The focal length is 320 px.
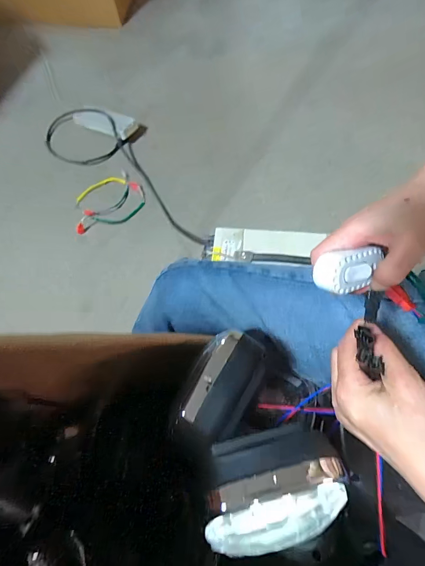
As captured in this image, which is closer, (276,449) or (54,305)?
(276,449)

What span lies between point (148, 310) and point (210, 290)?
0.339ft

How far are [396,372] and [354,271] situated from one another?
0.074m

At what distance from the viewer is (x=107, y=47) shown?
1.205 metres

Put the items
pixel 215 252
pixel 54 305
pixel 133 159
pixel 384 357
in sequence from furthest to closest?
1. pixel 133 159
2. pixel 54 305
3. pixel 215 252
4. pixel 384 357

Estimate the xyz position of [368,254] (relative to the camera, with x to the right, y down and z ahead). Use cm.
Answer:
(11.7, -2.1, 24.1)

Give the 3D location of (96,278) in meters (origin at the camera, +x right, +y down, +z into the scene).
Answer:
(-0.298, -0.011, 0.825)

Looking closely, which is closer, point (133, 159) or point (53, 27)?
point (133, 159)

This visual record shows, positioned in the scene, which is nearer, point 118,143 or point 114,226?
point 114,226

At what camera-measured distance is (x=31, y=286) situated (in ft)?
2.588

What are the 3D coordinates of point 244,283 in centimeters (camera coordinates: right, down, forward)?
(3.6, 0.0, 36.2)

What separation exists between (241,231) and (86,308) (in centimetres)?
42.9

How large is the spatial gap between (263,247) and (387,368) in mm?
455

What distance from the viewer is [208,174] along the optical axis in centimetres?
105.5

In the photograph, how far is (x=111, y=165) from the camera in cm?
96.8

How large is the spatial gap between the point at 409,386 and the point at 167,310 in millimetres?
253

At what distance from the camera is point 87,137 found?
39.81 inches

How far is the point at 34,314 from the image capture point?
77.0 cm

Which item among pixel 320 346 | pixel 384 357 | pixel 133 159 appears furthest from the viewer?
pixel 133 159

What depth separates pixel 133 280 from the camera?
32.31 inches

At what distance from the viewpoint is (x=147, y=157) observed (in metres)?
1.002

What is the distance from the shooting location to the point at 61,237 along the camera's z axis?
0.844m

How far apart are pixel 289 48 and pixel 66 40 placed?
832mm
